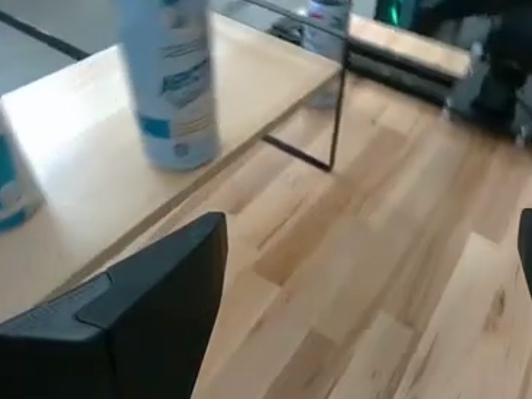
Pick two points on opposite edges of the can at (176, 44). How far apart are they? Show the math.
Real size ≈ 5.2 cm
Edges: (124, 54), (209, 38)
Size in pixels = √((209 - 124)² + (54 - 38)²) = 86 px
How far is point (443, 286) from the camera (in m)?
0.463
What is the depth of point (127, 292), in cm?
6.8
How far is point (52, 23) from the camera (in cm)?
241.8
